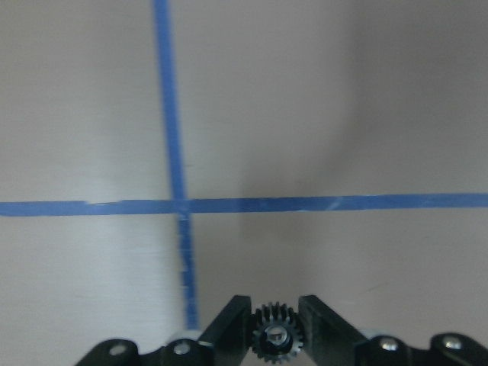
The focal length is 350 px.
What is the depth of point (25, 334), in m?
0.28
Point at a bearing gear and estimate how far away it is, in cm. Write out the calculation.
Position in the image: (277, 333)
Endpoints: (252, 332), (302, 332)
Size in pixels = 302 − 252 = 50 px
Physical size ≈ 2.1 cm
Depth = focal length × physical size ÷ size in pixels = 350 × 2.1 ÷ 50 = 14.7 cm
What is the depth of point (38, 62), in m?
0.24
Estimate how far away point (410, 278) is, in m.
0.27
